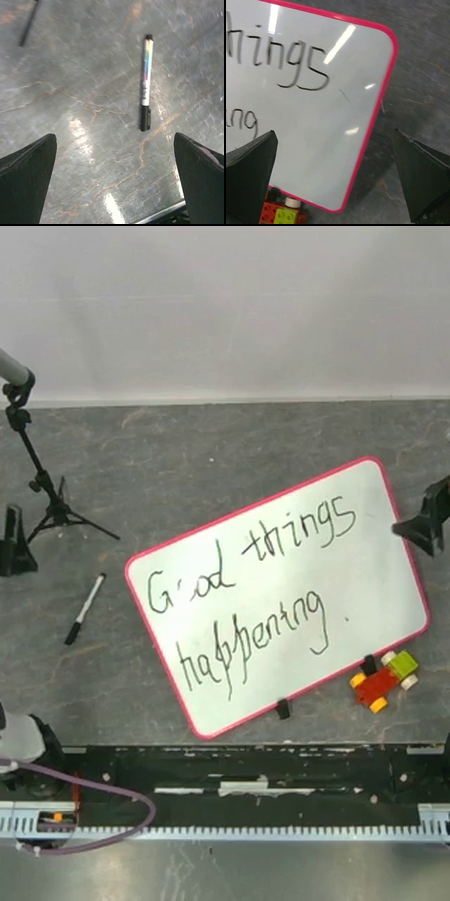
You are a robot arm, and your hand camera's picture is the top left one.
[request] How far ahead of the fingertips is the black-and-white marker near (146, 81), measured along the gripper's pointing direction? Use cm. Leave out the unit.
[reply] 15
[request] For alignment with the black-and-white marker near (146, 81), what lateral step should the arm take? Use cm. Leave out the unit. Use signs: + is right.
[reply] +5
